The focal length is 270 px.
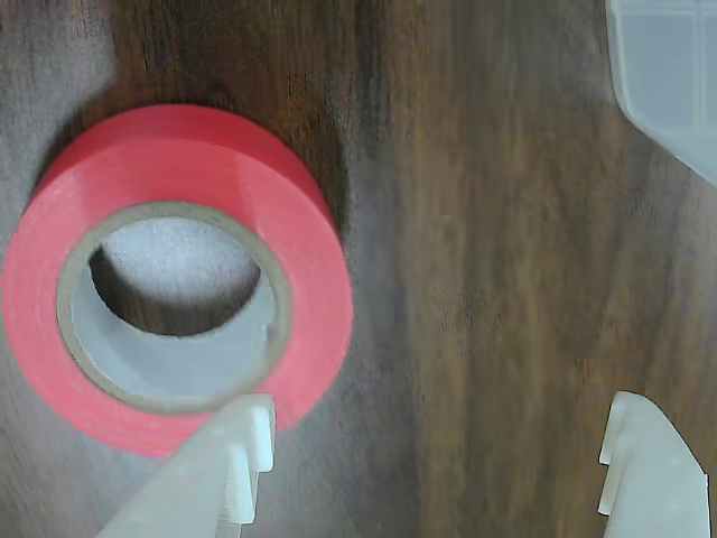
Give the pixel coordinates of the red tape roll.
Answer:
(174,263)

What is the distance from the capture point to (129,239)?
11.8 centimetres

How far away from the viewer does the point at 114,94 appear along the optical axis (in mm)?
110

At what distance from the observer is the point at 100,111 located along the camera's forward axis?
0.364 feet

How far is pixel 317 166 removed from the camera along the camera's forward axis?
12.4 cm

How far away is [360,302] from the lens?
141 mm

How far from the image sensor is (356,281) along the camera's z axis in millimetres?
138

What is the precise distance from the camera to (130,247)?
0.119m
